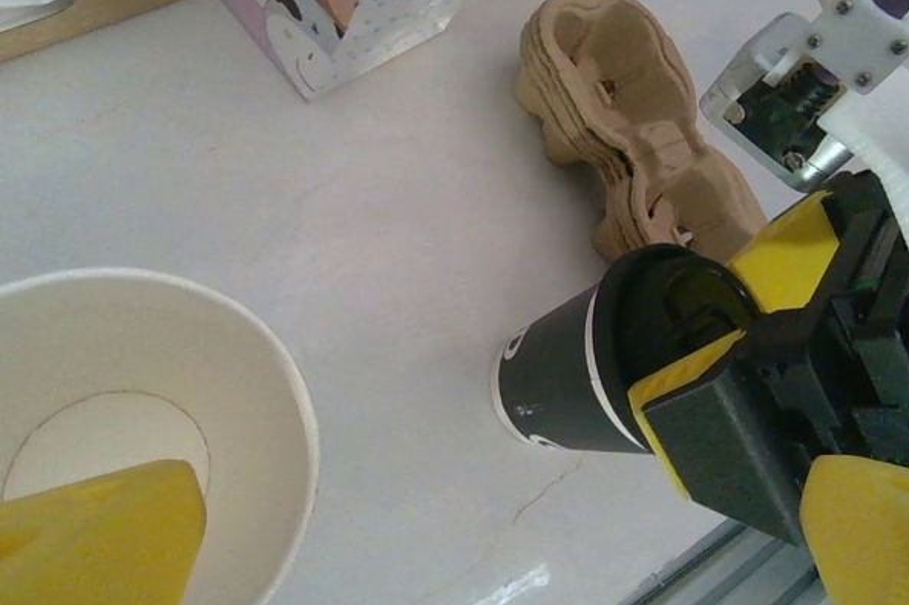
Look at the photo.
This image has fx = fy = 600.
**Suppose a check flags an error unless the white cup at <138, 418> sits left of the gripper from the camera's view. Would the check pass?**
yes

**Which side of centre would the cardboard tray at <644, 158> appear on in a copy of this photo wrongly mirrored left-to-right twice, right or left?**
right

